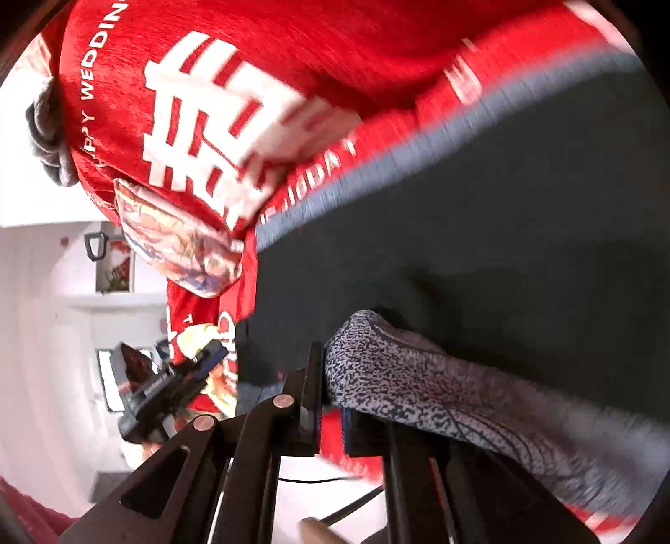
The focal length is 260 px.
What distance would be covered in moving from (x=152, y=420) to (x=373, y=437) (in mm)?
193

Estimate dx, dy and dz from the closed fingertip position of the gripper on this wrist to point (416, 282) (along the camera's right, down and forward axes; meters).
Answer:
(0.074, -0.040, 0.087)

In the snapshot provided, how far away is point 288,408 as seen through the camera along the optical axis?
7.9 cm

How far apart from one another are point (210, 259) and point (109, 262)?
2.653 meters

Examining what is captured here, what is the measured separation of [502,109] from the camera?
0.141 meters

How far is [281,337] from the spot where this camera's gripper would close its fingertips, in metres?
0.274

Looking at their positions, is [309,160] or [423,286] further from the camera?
[309,160]

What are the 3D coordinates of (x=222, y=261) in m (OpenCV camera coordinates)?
(-0.246, -0.056, 0.562)

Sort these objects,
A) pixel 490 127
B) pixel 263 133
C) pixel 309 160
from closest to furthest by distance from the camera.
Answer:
1. pixel 490 127
2. pixel 263 133
3. pixel 309 160

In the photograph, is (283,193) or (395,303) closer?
(395,303)

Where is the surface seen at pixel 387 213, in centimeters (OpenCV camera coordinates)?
(5.8, -7.3, 24.7)

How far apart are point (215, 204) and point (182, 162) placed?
4.65 inches

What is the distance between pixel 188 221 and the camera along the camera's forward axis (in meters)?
0.495

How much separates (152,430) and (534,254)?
0.320 metres

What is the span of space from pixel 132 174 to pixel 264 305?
0.397m

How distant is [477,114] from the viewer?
0.164 meters

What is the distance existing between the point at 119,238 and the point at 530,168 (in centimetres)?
327.9

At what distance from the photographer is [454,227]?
187 mm

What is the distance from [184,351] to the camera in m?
0.770

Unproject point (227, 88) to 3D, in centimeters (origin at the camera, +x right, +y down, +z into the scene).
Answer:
(-12.8, -24.8, 23.5)

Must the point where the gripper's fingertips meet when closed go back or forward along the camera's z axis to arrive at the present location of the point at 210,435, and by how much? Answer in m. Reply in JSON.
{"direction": "back", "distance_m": 0.066}

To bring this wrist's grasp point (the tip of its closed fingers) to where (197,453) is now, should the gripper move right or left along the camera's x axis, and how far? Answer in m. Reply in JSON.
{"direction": "left", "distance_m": 0.038}

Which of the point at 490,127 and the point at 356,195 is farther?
the point at 356,195

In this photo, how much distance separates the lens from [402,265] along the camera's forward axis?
23.0 cm

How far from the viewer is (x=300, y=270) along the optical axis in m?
0.359

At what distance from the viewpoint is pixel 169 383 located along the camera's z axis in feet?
0.553

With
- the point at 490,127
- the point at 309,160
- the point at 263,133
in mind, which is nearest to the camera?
the point at 490,127
